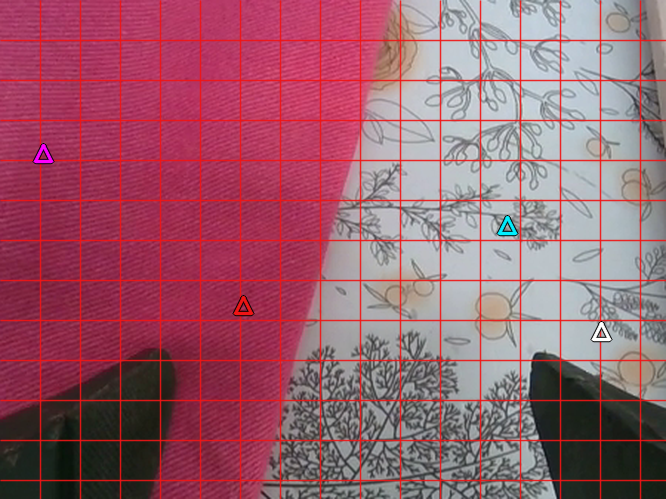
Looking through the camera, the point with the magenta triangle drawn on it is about 0.147 metres away.
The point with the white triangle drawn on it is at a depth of 0.178 metres.
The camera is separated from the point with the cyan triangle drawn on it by 0.189 metres.
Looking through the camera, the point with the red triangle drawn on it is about 0.157 metres away.
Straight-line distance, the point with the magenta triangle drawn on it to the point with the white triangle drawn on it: 0.167 metres.
